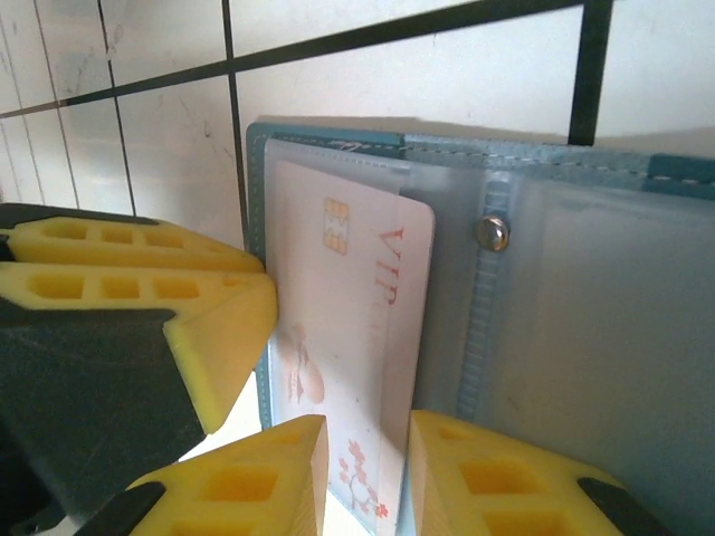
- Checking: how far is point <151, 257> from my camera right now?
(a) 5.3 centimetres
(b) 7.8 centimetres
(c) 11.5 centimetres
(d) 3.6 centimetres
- c
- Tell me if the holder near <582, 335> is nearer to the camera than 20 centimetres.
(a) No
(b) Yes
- b
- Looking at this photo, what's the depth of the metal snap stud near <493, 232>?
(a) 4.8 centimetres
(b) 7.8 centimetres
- b
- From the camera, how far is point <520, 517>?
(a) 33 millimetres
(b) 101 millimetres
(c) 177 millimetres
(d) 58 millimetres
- d
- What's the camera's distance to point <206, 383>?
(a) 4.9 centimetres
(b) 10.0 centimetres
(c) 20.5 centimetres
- b
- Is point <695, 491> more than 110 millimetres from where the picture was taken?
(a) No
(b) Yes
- a
